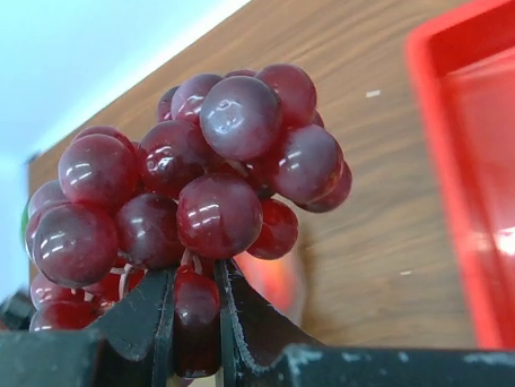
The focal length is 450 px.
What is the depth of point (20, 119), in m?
0.874
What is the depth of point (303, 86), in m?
0.120
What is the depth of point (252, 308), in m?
0.093
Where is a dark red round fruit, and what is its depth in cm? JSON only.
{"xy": [219, 208], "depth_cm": 10.3}
